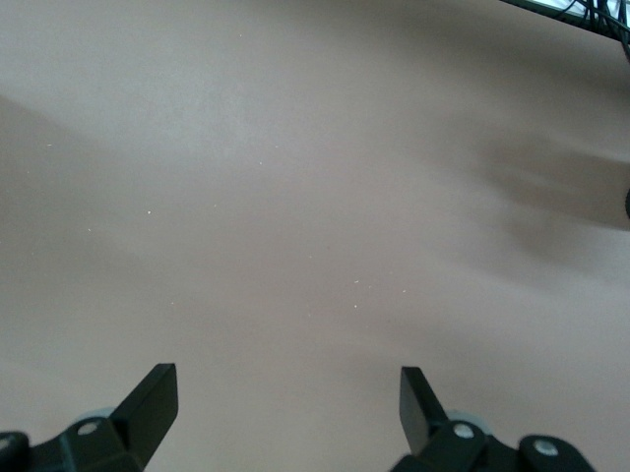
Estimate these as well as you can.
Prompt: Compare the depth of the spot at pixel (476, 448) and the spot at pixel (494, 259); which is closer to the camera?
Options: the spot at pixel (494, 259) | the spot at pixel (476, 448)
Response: the spot at pixel (476, 448)

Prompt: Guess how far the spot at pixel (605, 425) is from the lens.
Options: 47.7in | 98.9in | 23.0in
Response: 23.0in

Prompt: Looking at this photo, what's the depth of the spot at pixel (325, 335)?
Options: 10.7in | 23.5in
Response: 23.5in

